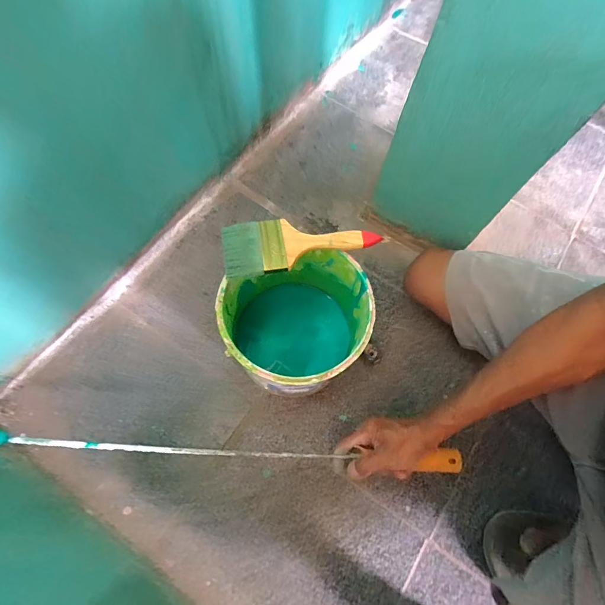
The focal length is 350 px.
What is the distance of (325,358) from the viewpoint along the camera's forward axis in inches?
20.57

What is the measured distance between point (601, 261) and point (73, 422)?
0.951m

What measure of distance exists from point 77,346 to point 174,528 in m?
0.314

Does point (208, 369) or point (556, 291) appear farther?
point (208, 369)

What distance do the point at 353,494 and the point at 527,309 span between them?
13.62 inches

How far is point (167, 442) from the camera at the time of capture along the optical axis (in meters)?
0.510

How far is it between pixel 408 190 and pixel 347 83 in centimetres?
44.7

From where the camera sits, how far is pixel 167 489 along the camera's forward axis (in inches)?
19.35

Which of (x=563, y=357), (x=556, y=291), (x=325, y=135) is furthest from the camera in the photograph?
(x=325, y=135)

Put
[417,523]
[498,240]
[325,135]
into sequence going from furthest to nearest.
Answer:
[325,135] → [498,240] → [417,523]

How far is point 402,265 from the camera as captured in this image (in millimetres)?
636

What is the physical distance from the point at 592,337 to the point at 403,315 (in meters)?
0.295

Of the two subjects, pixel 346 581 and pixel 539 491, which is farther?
pixel 539 491

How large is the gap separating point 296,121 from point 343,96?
13.7 cm

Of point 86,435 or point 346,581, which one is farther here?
point 86,435

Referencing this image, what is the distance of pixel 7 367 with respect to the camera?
0.502 metres

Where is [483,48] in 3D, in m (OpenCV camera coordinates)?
(0.189, -0.265, 0.363)

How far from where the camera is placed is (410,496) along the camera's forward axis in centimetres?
50.5

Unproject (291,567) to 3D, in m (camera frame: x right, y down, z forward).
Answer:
(-0.015, 0.356, 0.467)

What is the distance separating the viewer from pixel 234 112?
1.968 ft

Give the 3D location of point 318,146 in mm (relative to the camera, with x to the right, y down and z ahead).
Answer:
(34, -328, 732)

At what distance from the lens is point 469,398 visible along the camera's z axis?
396mm

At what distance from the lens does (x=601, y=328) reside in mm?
323
